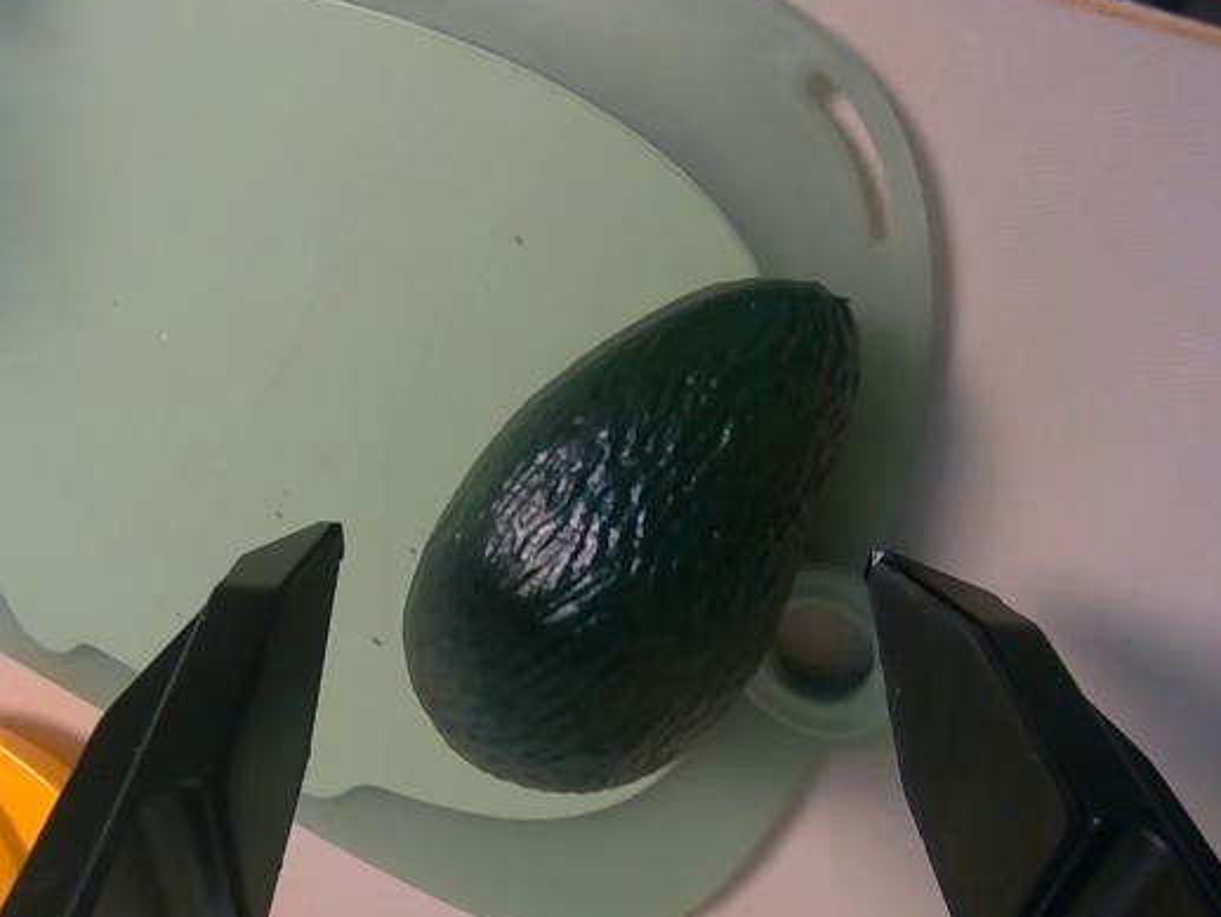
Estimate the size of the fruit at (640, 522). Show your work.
Physical span: about 8.4 cm
Endpoints: (491, 771), (784, 282)
Span in the image = sqrt((784 - 491)^2 + (771 - 282)^2) = 570 px
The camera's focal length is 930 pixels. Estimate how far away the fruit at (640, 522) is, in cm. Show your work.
Distance from the camera = focal length * physical span / span in the image = 930 * 8.4 / 570 = 13.7 cm
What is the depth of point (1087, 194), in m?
0.135
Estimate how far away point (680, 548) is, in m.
0.125
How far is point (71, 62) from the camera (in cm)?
21.9
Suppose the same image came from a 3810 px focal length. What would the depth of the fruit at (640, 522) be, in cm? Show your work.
Distance from the camera = focal length * physical span / span in the image = 3810 * 8.4 / 570 = 56.1 cm
